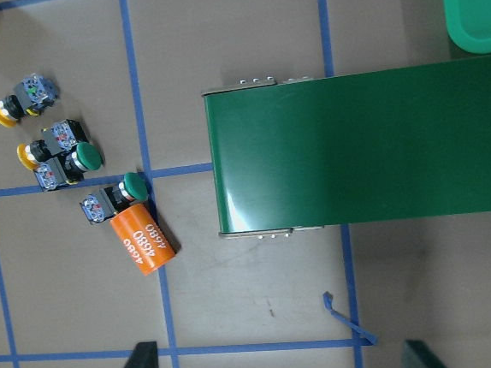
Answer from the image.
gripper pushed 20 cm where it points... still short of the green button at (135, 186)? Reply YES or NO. YES
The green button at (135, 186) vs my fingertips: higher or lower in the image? Higher
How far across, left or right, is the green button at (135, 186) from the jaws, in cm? Left 15.5 cm
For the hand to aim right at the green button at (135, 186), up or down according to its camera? Up
